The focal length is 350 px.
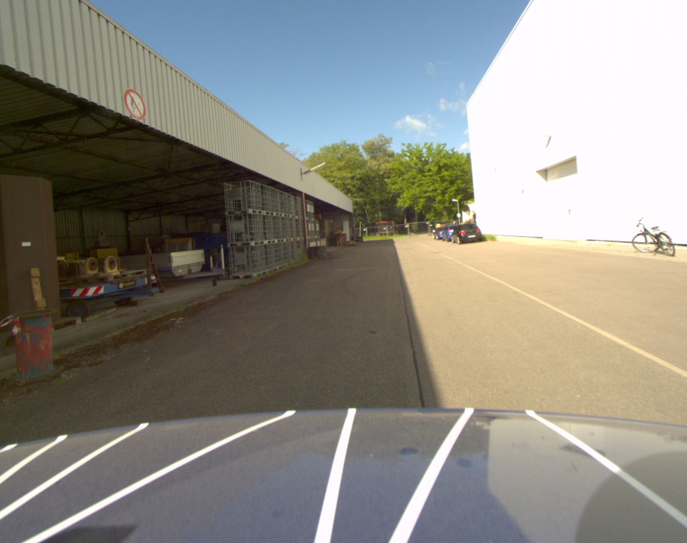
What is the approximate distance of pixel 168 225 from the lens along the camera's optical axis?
99.2 ft

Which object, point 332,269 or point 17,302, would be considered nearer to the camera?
point 17,302

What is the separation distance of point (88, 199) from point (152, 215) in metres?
5.49

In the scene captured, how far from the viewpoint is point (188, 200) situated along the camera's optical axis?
81.0ft

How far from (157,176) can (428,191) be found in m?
46.2

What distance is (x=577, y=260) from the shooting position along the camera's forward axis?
1163cm

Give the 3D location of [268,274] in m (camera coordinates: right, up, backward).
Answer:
(-2.82, -0.09, -13.25)

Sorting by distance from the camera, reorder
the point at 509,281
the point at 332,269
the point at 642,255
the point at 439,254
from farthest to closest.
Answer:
the point at 439,254, the point at 332,269, the point at 642,255, the point at 509,281

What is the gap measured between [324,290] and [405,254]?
11.1 metres

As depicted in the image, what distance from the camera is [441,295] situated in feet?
27.3

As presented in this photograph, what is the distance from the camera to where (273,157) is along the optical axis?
47.5 feet

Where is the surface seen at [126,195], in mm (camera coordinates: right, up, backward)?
(-10711, 3812, -17183)

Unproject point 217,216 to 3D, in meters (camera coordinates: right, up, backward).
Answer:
(-13.91, 6.16, -38.55)

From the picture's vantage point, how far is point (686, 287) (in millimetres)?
6721

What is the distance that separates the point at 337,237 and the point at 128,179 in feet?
73.0

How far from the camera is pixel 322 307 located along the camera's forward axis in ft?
25.7

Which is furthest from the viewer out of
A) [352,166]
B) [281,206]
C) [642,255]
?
[352,166]

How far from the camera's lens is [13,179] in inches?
552

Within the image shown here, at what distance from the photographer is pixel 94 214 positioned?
22901 mm

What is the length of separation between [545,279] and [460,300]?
11.0 feet

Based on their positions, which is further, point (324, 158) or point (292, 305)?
point (324, 158)

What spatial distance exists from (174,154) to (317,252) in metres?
8.62

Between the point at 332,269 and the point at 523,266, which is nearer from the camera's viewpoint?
the point at 523,266
